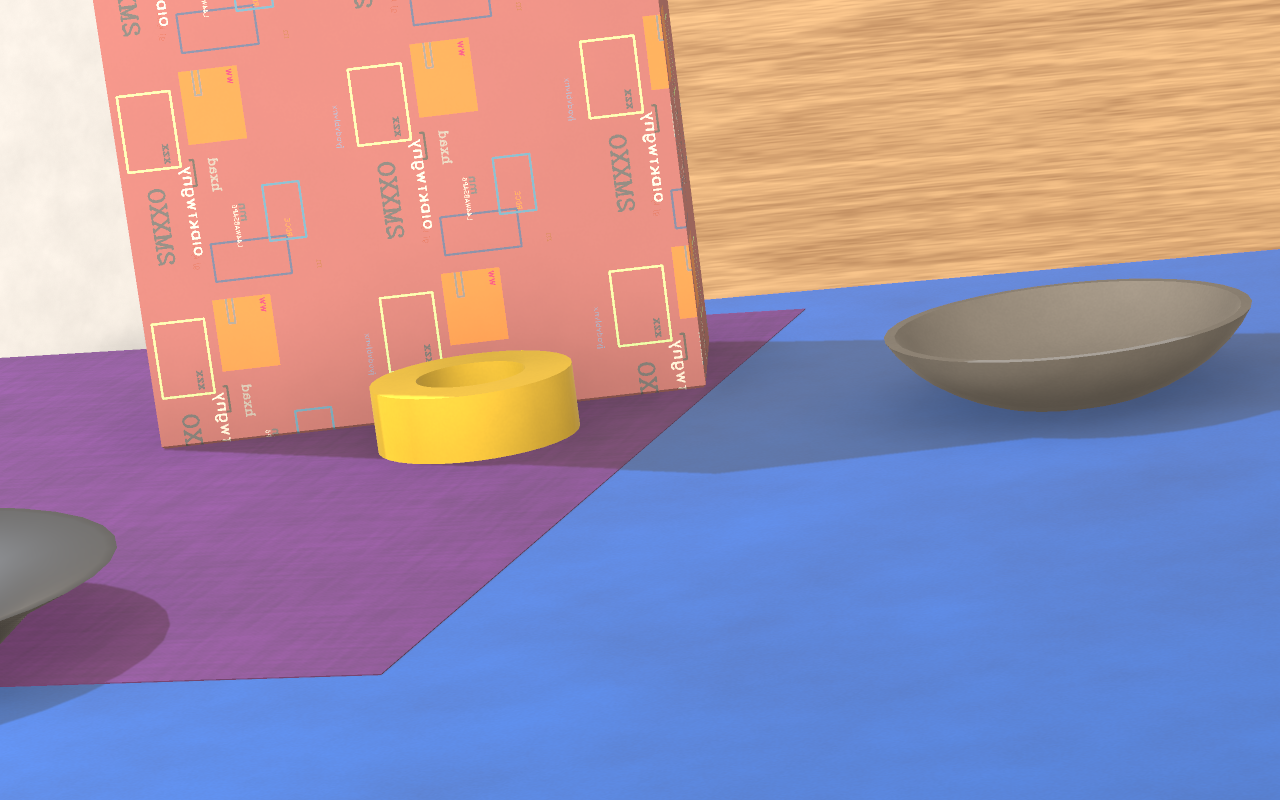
Estimate how far from the lens the bowl near (1070, 333) is. Measure in centimetres. Reply in plain English.
Answer: 113.4 centimetres or so.
So how far away from us is the point at (108, 155) in this picture? Measure in centimetres. Reply in plain English.
Answer: Close to 502.6 centimetres.
Tell me whether the point at (706, 547) is closer to the camera than the point at (471, 115). Yes or no?
Answer: Yes
